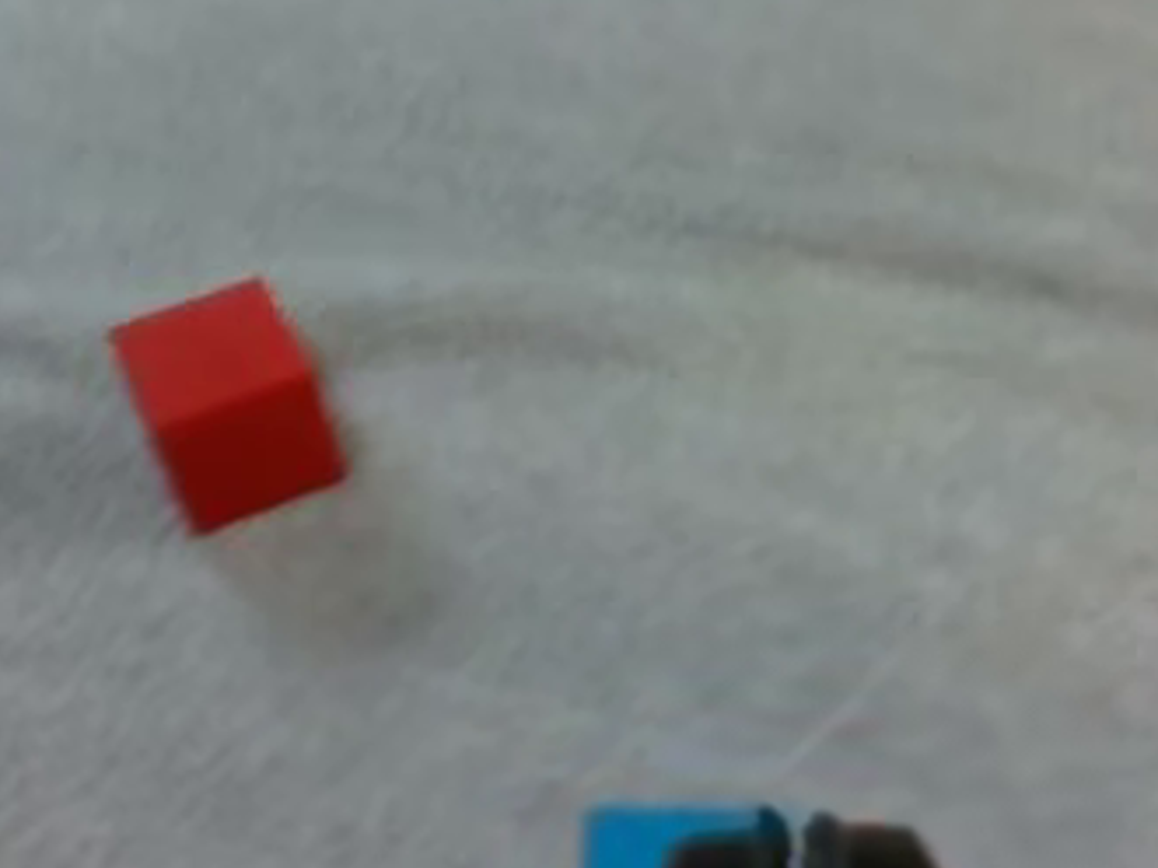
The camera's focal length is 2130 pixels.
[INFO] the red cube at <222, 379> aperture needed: 40 millimeters.
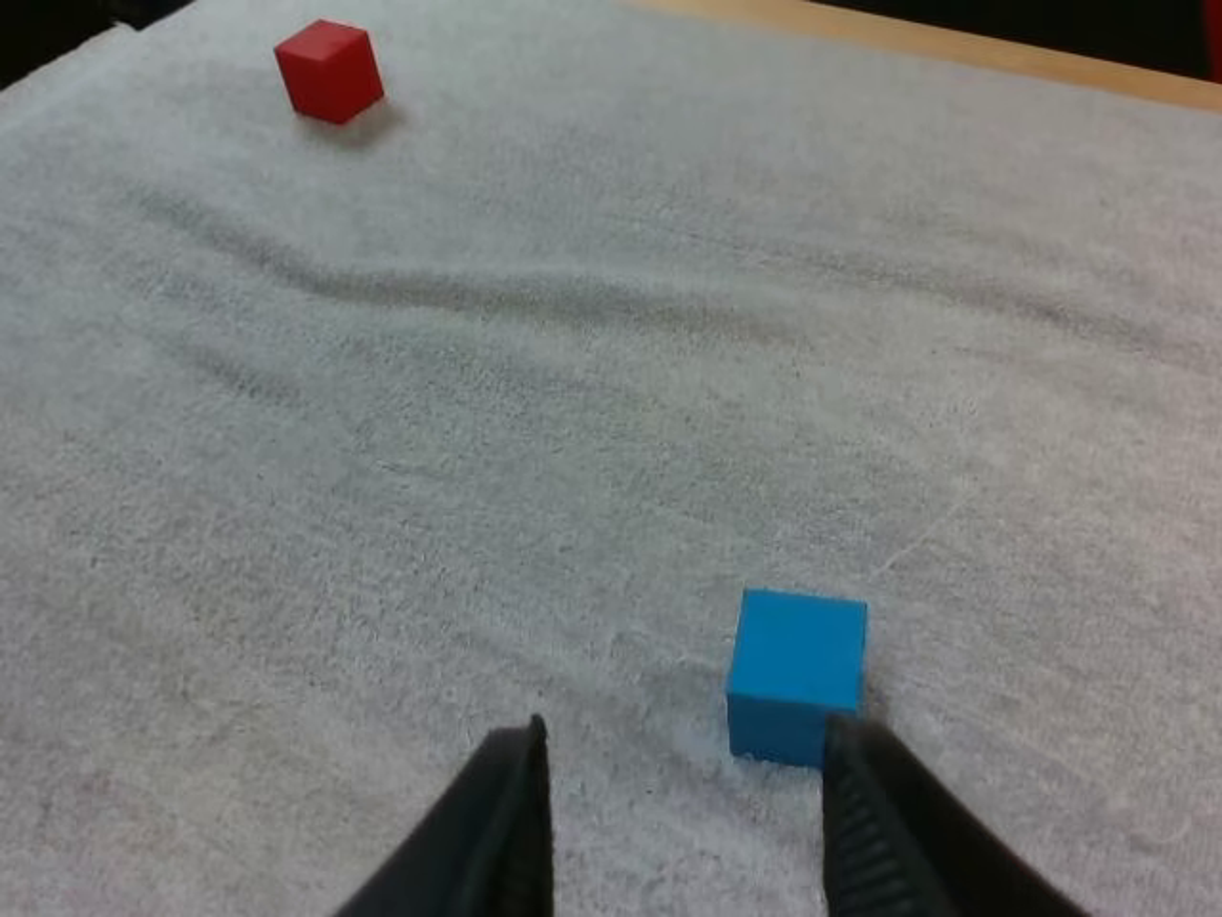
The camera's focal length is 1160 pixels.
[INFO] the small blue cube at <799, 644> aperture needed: 40 millimeters.
